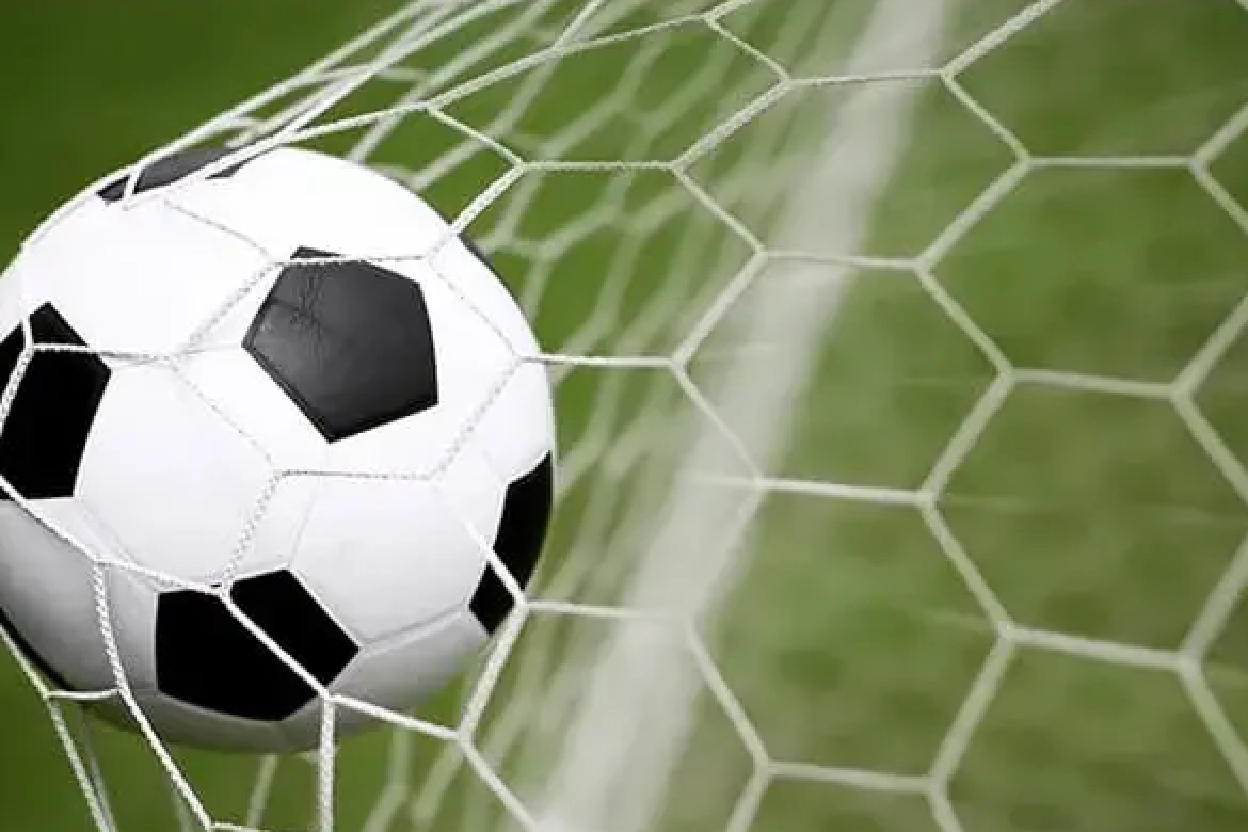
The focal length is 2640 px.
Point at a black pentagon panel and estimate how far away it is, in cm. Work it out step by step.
Pixel: (242, 656)
Edges: (156, 651), (359, 649)
Size in the image = √((359 − 156)² + (651 − 649)²) = 203 px
True size ≈ 7.2 cm
Distance = focal length × true size / size in the image = 2640 × 7.2 / 203 = 93.6 cm
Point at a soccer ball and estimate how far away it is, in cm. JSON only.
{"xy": [248, 446], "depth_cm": 92.8}
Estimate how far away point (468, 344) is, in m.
0.972
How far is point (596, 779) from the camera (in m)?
1.203
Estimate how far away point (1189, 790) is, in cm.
118.2
